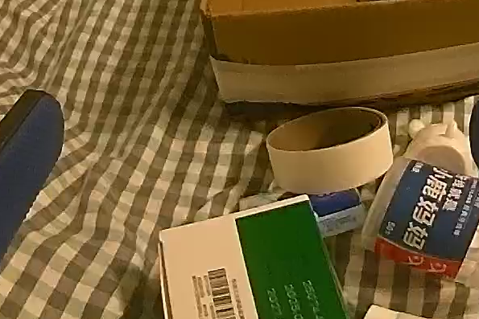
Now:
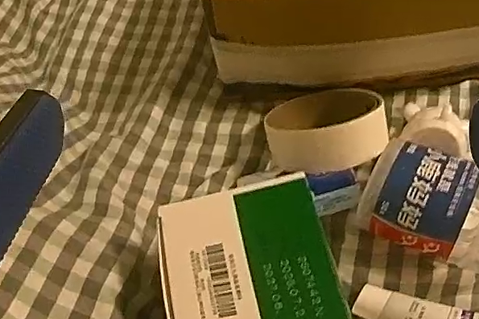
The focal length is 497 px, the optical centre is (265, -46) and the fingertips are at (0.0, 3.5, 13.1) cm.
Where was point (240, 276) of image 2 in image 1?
[243, 301]
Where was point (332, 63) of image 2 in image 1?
[335, 81]
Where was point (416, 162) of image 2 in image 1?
[422, 182]
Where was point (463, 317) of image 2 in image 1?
out of view
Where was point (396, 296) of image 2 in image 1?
[403, 317]
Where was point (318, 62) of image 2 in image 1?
[321, 80]
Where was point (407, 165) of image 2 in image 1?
[413, 185]
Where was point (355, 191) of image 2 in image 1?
[360, 212]
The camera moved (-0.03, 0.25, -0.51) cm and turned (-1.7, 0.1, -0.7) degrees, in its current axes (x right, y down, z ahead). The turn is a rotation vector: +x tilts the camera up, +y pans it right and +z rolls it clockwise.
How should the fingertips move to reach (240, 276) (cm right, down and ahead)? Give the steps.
Same point in image 1: (243, 301)
Lens distortion: too large to triangulate
Estimated depth ≈ 18.1 cm
Right of the camera ≈ -1.1 cm
Down from the camera ≈ 13.9 cm
From the fingertips = (right, down, depth) - fingertips = (-1.1, 13.9, 18.1) - (0.0, 3.5, 13.1) = (-1.1, 10.4, 5.0) cm
Would closing now pinch that exact spot? no
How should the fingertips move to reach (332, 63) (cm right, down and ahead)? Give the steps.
Same point in image 1: (335, 81)
Lens distortion: small
Corrected for the turn = (335, 81) rotated by (1.7, -0.1, 0.7) degrees = (332, 66)
Shift in y = 66 - 63 = 3 px, too small to triangulate
Estimated depth ≈ 34.8 cm
Right of the camera ≈ 4.7 cm
Down from the camera ≈ 7.8 cm
From the fingertips = (right, down, depth) - fingertips = (4.7, 7.8, 34.8) - (0.0, 3.5, 13.1) = (4.7, 4.3, 21.7) cm
Would closing now pinch that exact spot? no
